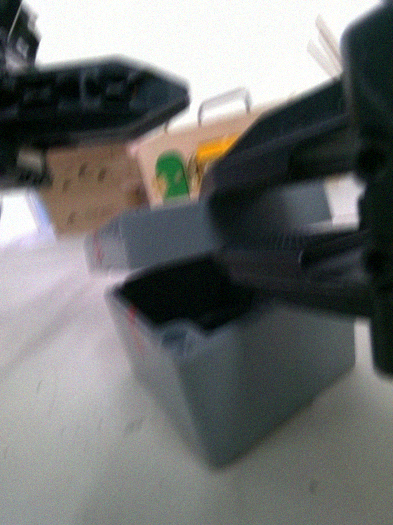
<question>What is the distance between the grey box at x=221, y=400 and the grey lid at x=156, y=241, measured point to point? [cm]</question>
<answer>Roughly 5.0 centimetres.</answer>
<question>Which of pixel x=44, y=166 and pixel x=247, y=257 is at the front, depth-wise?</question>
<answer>Pixel x=247, y=257 is closer to the camera.</answer>
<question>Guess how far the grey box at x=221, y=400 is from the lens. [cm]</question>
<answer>The grey box at x=221, y=400 sits about 9.2 centimetres away.</answer>
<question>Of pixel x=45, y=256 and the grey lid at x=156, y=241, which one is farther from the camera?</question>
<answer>That would be pixel x=45, y=256.</answer>
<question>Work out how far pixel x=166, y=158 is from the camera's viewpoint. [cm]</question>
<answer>49.4 centimetres.</answer>
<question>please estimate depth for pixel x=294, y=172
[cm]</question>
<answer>The camera is 6.2 centimetres from pixel x=294, y=172.</answer>
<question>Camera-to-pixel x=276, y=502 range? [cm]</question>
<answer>Somewhere near 8.2 centimetres.</answer>
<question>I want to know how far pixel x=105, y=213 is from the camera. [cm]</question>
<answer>It's about 50.8 centimetres away.</answer>
